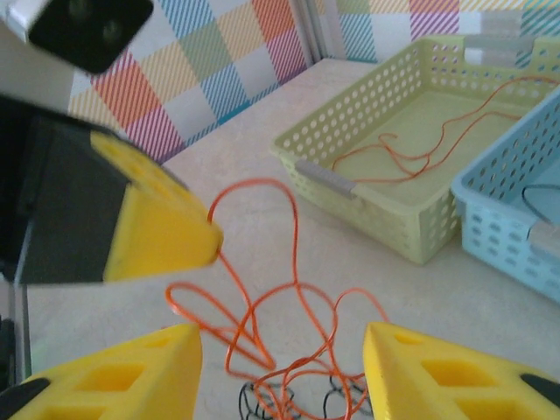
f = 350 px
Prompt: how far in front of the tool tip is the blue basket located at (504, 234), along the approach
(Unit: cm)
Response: Close to 14.9 centimetres.

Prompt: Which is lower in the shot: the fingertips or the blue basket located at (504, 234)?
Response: The fingertips are lower in the shot.

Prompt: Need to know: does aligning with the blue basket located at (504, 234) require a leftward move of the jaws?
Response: no

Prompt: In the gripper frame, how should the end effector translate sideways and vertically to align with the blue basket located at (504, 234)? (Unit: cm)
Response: Shift 16.5 centimetres to the right and 5.2 centimetres down.

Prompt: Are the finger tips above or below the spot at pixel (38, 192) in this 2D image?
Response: The finger tips appear below the spot at pixel (38, 192) in the 2D image.

